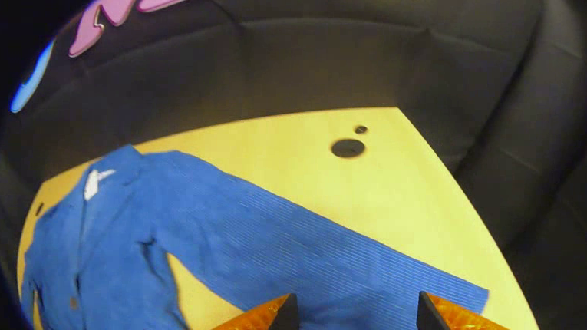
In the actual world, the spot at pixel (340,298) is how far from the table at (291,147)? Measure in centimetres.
27.2cm.
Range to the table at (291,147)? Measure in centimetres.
39.6cm.
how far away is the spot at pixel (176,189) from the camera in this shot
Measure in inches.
13.4in.
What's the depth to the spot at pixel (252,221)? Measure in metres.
0.271m.
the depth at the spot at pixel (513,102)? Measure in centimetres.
37.4cm.
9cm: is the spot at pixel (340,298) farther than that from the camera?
Yes.
